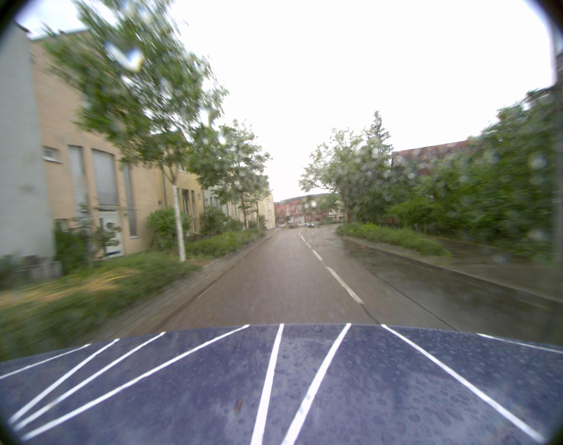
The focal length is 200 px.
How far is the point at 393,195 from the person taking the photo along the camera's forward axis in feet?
64.3

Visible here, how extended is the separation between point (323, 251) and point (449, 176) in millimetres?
7654

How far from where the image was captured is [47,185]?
705 cm

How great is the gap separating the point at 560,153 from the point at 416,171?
21.8 m

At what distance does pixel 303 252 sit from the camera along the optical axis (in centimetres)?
1123

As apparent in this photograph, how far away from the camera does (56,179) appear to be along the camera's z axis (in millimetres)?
7276

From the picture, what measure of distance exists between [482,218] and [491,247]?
115cm

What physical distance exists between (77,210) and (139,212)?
2.65 meters

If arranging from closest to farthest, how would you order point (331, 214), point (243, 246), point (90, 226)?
point (90, 226) → point (243, 246) → point (331, 214)

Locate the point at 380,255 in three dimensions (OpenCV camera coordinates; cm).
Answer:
(487, 154, 981)

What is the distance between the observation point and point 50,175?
711 centimetres

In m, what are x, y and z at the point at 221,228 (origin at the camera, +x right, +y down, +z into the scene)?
(-5.98, 0.40, 19.17)

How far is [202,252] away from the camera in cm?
728

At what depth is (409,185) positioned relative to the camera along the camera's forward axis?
22.8m

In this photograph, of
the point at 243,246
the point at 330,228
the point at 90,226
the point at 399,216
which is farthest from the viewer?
the point at 330,228

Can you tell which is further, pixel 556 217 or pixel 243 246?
pixel 243 246

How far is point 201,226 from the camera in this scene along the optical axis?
19.3m

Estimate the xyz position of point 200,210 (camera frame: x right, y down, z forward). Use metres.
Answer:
(-7.99, -1.40, 19.18)

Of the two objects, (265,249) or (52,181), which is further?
(265,249)

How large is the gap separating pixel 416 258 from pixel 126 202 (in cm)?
1352

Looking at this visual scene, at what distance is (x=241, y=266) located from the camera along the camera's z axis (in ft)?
26.3

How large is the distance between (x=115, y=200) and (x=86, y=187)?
1.34m

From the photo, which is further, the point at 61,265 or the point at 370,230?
the point at 370,230
